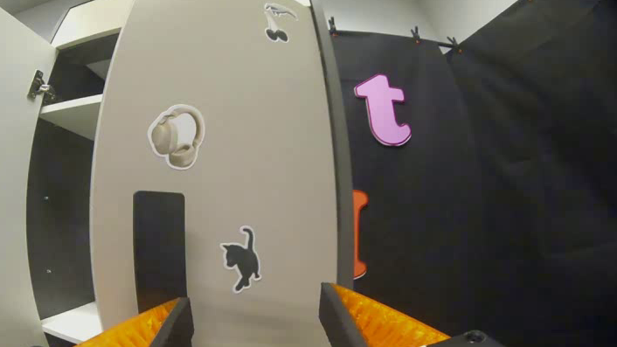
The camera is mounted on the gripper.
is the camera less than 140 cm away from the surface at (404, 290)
Yes.
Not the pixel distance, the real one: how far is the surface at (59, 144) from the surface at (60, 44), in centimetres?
roughly 24.0 cm
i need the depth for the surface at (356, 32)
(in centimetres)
It's roughly 101.5 cm from the lens.
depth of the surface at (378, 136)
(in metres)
Depth: 0.906 m.
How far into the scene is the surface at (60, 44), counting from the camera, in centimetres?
The camera is 32.4 cm from the surface at (60, 44).
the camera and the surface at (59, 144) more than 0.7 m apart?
No.
